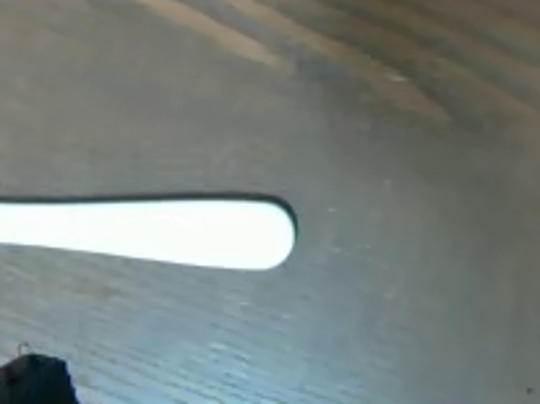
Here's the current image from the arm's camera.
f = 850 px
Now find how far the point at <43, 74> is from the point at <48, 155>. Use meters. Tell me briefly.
The distance separating the point at <48, 155> and the point at <43, 74> is roughly 0.028 m.
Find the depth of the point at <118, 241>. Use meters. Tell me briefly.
The camera is separated from the point at <118, 241> by 0.305 m.
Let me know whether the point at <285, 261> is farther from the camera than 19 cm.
Yep
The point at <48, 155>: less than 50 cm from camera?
Yep
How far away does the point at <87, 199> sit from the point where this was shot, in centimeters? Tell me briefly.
Seen from the camera, the point at <87, 199> lies at a depth of 30.8 cm.
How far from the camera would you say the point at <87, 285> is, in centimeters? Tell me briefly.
From the viewpoint of this photo, the point at <87, 285> is 30.6 cm away.
